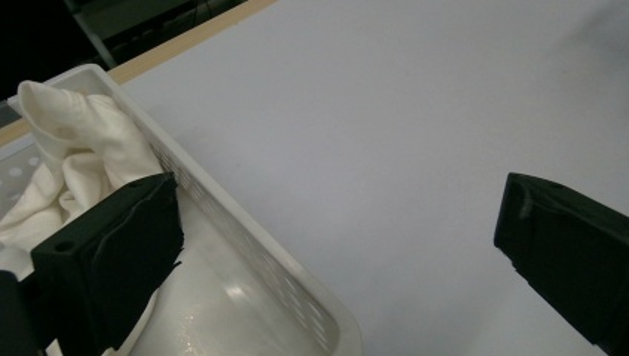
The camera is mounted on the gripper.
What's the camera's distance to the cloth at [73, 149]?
234 mm
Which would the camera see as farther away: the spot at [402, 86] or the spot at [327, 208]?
The spot at [402, 86]
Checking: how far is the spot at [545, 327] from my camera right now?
172 mm
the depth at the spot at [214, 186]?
153 mm
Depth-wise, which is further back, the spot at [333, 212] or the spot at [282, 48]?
The spot at [282, 48]
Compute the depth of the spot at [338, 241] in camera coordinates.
219 mm
